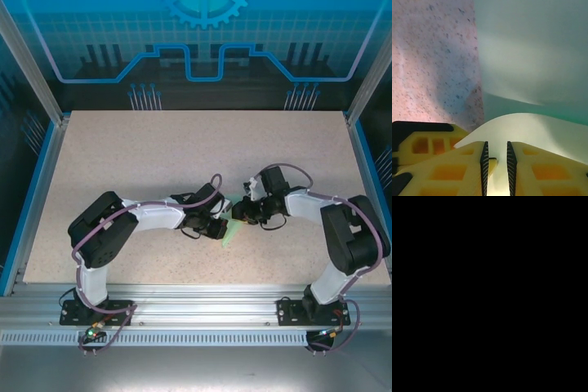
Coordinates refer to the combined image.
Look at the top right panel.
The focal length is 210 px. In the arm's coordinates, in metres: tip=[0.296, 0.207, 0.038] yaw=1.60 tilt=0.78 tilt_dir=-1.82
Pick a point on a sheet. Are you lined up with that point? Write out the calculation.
Sheet: at (563, 25)
Where the gripper would land if it went straight down: (533, 128)
Gap right in the image ≈ 0.012 m
Gap up in the image ≈ 0.055 m
Image right, in the arm's axes = (cos(yaw), sin(yaw)) = (cos(1.60), sin(1.60)) = (-0.029, 1.000)
Image up, in the arm's axes = (-sin(yaw), cos(yaw)) = (-1.000, -0.029)
Move = gap right × image right + gap up × image up = 0.012 × (-0.029, 1.000) + 0.055 × (-1.000, -0.029) = (-0.055, 0.010) m
Target = tip + move = (0.296, 0.207) + (-0.055, 0.010) = (0.241, 0.217) m
Length of the move = √((-0.055)² + 0.010²) = 0.056 m
Lined up (within 0.02 m)? 0.056 ≥ 0.02, so no
